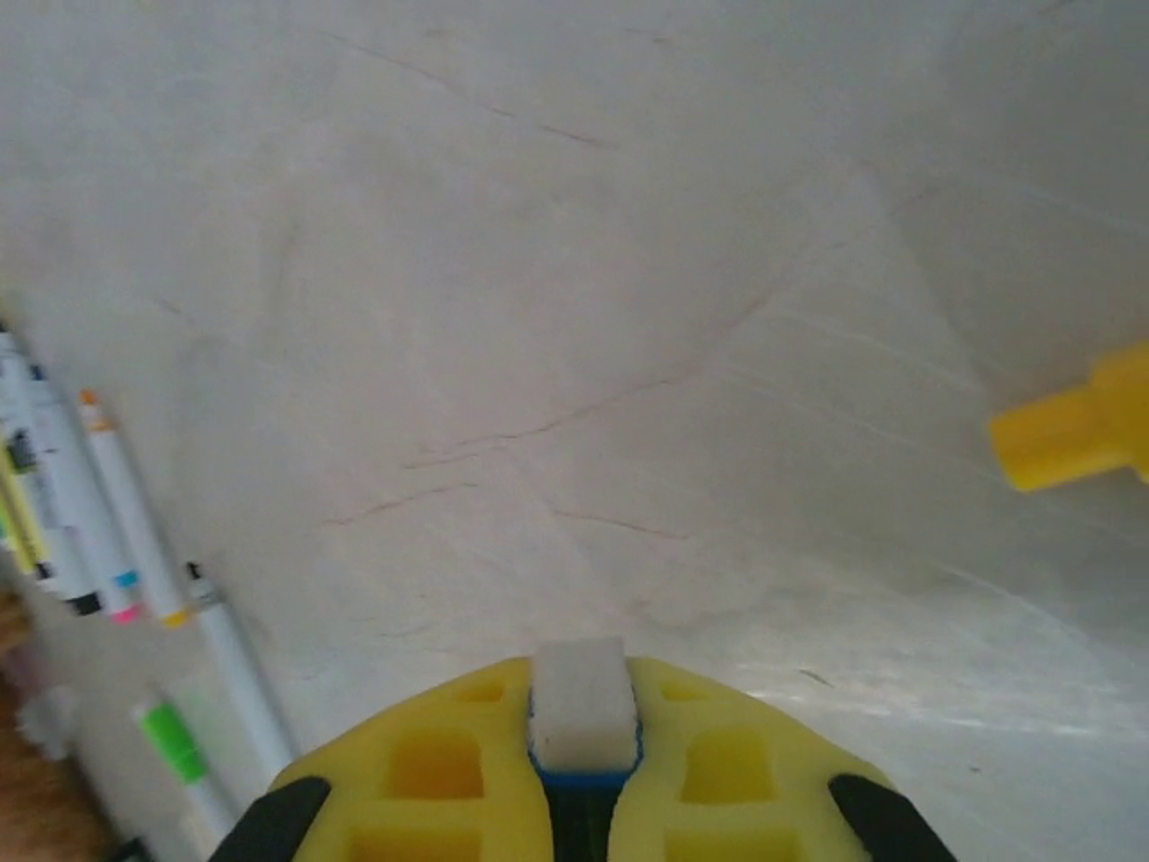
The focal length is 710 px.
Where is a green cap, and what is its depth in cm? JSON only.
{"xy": [162, 722], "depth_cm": 29.7}
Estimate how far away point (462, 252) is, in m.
0.124
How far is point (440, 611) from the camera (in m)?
0.162
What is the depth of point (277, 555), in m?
0.201
